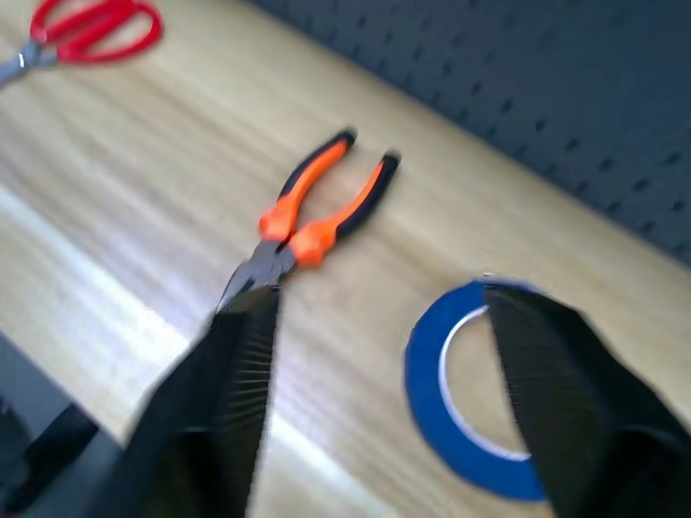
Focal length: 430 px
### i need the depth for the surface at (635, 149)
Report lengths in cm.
about 24.8 centimetres

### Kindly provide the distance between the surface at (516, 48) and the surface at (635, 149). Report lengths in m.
about 0.091 metres

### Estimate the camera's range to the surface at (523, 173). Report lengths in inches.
about 11.9 inches

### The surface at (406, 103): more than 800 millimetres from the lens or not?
no

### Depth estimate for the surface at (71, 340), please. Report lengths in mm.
about 219 millimetres

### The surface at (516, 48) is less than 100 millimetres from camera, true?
no

